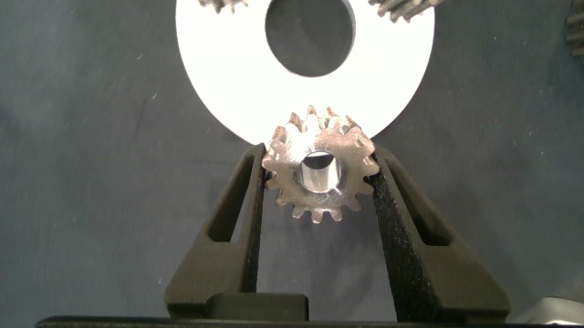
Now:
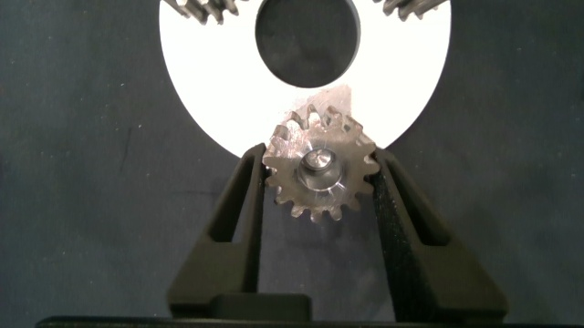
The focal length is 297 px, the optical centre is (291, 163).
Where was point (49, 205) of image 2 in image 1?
[63, 171]
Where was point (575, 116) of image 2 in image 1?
[543, 99]
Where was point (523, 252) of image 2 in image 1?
[500, 223]
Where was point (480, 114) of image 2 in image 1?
[462, 95]
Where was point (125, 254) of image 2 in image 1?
[134, 220]
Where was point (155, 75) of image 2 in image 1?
[171, 49]
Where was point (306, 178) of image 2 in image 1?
moved
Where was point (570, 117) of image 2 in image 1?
[539, 100]
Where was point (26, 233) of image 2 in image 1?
[39, 198]
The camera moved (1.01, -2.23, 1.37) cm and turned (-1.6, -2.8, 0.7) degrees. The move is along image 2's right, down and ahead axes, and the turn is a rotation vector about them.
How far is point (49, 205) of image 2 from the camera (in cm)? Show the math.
Match in image 1: (63, 171)
Lens distortion: small
Corrected for the turn = (63, 171) rotated by (1.6, 2.8, -0.7) degrees = (85, 165)
Shift in y = 165 - 205 = -40 px
Pixels from centre = 165 - 163 = 2 px
Depth = (focal length * move down - pixels from centre * move ahead) / shift = (297 * (-2.23) - 2 * 1.37) / (-40) = (-662.31 - 2.74) / (-40) = -665.05 / (-40) = 16.6 cm
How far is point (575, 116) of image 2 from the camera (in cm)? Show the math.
Match in image 1: (543, 99)
Lens distortion: small
Corrected for the turn = (543, 99) rotated by (1.6, 2.8, -0.7) degrees = (570, 84)
Shift in y = 84 - 116 = -32 px
Pixels from centre = 84 - 163 = -79 px
Depth = (focal length * move down - pixels from centre * move ahead) / shift = (297 * (-2.23) - (-79) * 1.37) / (-32) = (-662.31 - (-108.23)) / (-32) = -554.08 / (-32) = 17.3 cm
